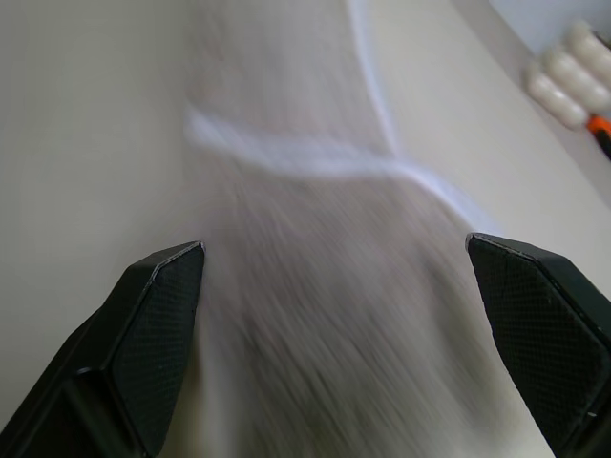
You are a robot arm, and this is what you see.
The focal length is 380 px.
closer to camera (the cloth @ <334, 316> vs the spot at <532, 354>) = spot at <532, 354>
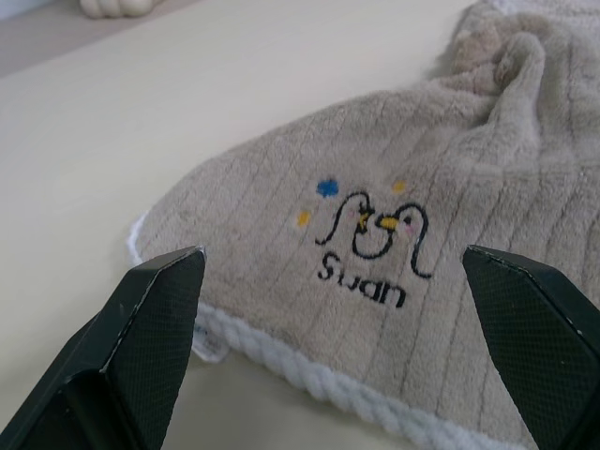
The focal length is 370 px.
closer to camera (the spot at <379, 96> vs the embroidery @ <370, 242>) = embroidery @ <370, 242>
